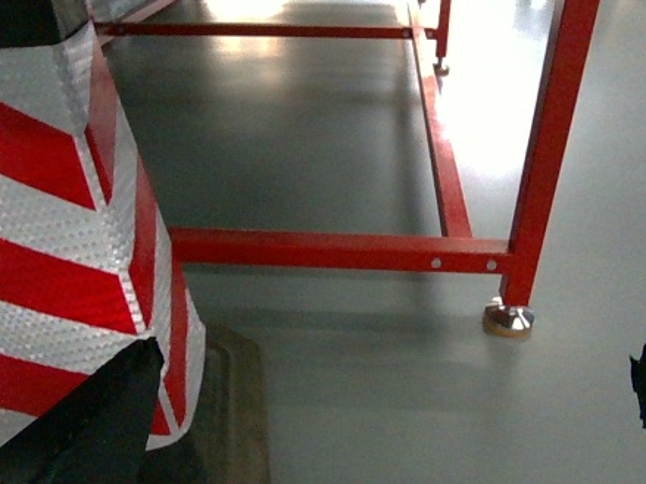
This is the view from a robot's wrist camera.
Depth reading at pixel (84,9), in mm? No need to be exact. Answer: 495 millimeters
Tell me the distance from the viewpoint to pixel (437,72). Answer in mm. No need to be exact. Answer: 1951 millimeters
Determine whether pixel (114,99) is located at a distance greater than 1000 millimeters from the camera. Write 1 for yes and 0 for no. Answer: 0
Of pixel (487,369) and pixel (78,361), is the latter farther from the camera? Write 1 for yes and 0 for no. Answer: 0
In this picture, how far from the camera is pixel (531,352), in mm? No need to be exact. Answer: 872 millimeters
